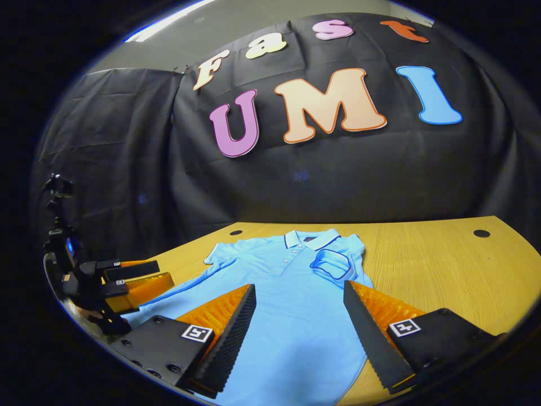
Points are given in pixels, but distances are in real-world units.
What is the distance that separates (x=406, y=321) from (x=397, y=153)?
0.581 meters

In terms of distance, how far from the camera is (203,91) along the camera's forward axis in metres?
0.755

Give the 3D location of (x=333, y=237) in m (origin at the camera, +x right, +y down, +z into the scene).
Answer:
(0.180, 0.111, 0.482)

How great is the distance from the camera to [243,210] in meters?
0.852

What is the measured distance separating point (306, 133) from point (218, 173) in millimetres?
472

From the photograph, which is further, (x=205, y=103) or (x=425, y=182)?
(x=205, y=103)

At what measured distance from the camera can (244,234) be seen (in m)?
0.689

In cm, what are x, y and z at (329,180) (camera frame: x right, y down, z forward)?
(20.8, -9.1, 60.5)

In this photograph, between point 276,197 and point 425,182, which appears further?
point 276,197

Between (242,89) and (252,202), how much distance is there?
596 mm

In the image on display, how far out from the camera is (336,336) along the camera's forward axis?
162 mm

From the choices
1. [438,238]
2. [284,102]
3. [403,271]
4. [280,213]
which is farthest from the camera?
[280,213]

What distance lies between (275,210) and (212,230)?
0.424 meters

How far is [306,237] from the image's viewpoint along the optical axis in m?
0.541

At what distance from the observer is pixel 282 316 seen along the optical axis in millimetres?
229

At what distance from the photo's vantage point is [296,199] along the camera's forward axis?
696mm

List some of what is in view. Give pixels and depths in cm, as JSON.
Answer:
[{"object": "wooden table", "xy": [444, 265], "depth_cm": 20.3}]

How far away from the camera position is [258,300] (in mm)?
279
